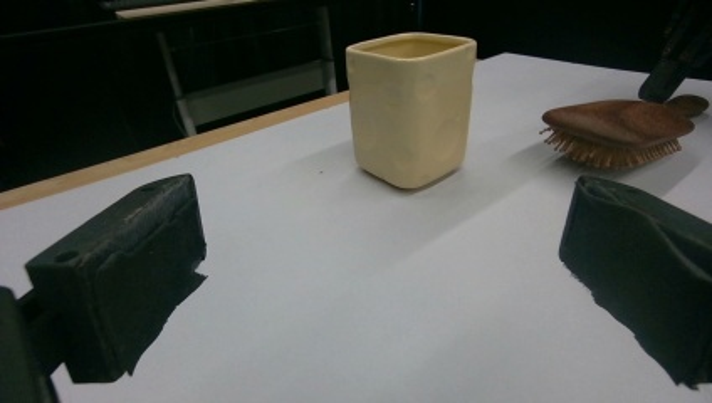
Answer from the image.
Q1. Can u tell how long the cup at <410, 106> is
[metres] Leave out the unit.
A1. 0.140

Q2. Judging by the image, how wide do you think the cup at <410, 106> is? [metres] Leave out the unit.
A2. 0.098

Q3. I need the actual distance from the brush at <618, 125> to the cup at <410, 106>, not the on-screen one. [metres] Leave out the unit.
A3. 0.177

